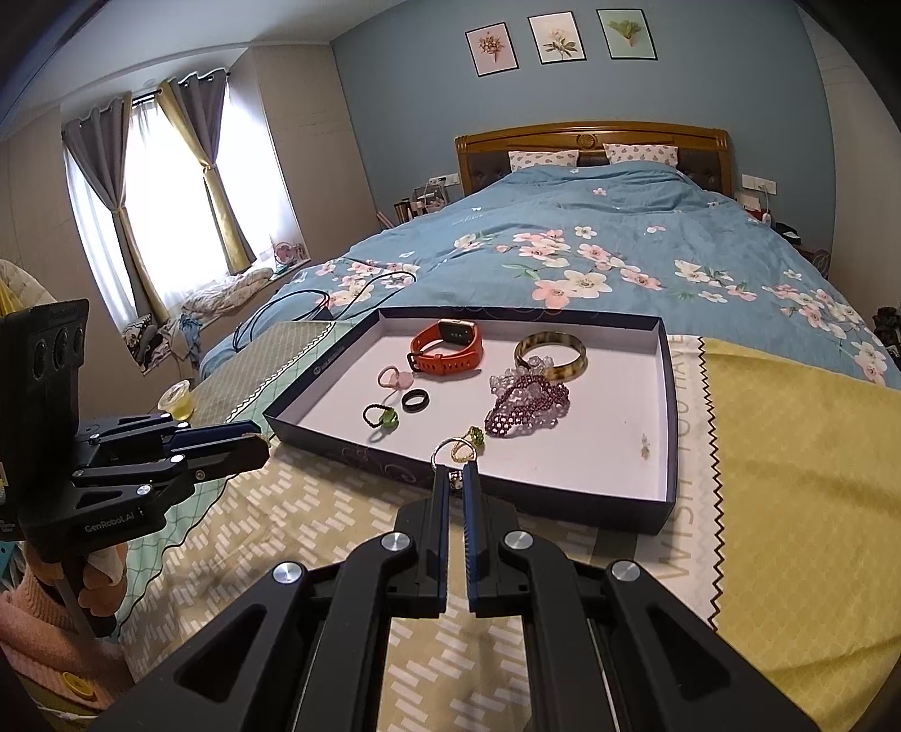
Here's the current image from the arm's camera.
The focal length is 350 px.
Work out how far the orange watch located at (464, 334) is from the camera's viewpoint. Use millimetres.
324 mm

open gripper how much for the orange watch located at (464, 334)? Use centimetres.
6.6 cm

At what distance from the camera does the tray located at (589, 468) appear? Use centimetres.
19.6 cm

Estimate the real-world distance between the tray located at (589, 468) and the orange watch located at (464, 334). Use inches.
7.0 in

